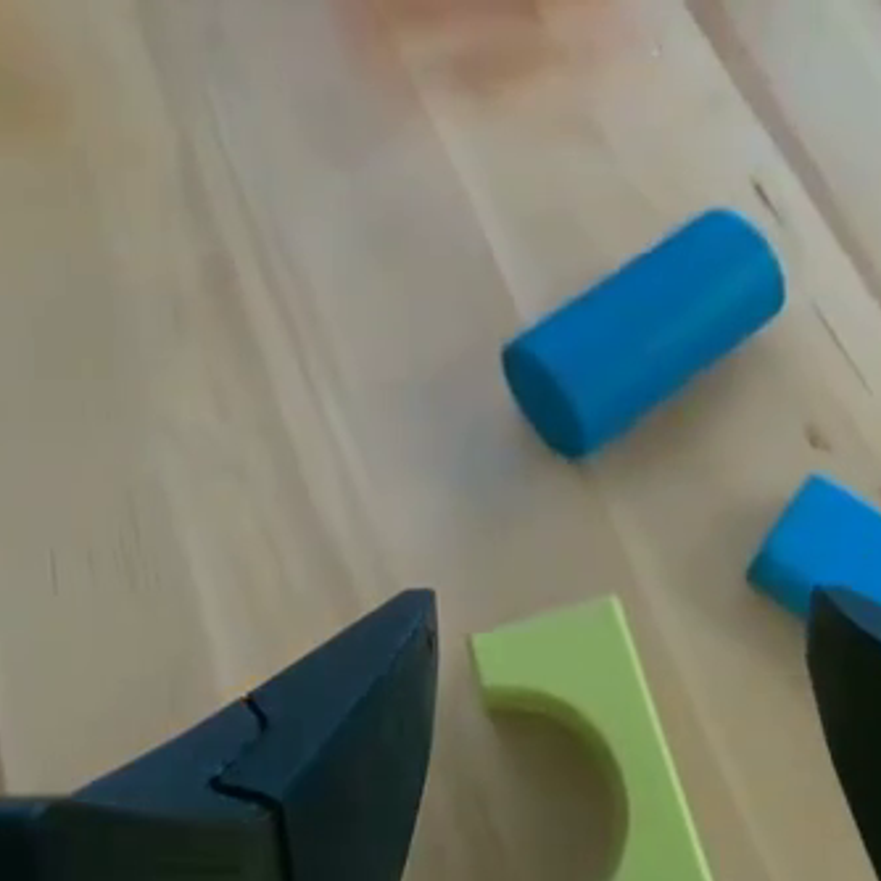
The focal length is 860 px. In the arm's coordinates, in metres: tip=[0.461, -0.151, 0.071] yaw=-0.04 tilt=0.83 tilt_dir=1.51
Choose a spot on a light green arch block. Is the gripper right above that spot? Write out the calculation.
Light green arch block: at (652, 787)
Going straight down, the gripper lands at: (608, 698)
Gap right in the image ≈ 0.008 m
Gap up in the image ≈ -0.015 m
Image right, in the arm's axes = (cos(yaw), sin(yaw)) = (cos(-0.04), sin(-0.04)) = (0.999, -0.040)
Image up, in the arm's axes = (-sin(yaw), cos(yaw)) = (0.040, 0.999)
Move = gap right * image right + gap up * image up = 0.008 * (0.999, -0.040) + (-0.015) * (0.040, 0.999) = (0.007, -0.015) m
Target = tip + move = (0.461, -0.151) + (0.007, -0.015) = (0.468, -0.166) m
Length of the move = sqrt(0.007^2 + (-0.015)^2) = 0.017 m
Lined up (within 0.02 m)? 0.017 < 0.02, so yes
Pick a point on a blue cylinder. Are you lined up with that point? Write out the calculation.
Blue cylinder: at (647, 328)
Going straight down, the gripper lands at: (608, 698)
Gap right in the image ≈ 0.011 m
Gap up in the image ≈ 0.079 m
Image right, in the arm's axes = (cos(yaw), sin(yaw)) = (cos(-0.04), sin(-0.04)) = (0.999, -0.040)
Image up, in the arm's axes = (-sin(yaw), cos(yaw)) = (0.040, 0.999)
Move = gap right * image right + gap up * image up = 0.011 * (0.999, -0.040) + 0.079 * (0.040, 0.999) = (0.014, 0.078) m
Target = tip + move = (0.461, -0.151) + (0.014, 0.078) = (0.475, -0.073) m
Length of the move = sqrt(0.014^2 + 0.078^2) = 0.079 m
Lined up (within 0.02 m)? 0.079 >= 0.02, so no
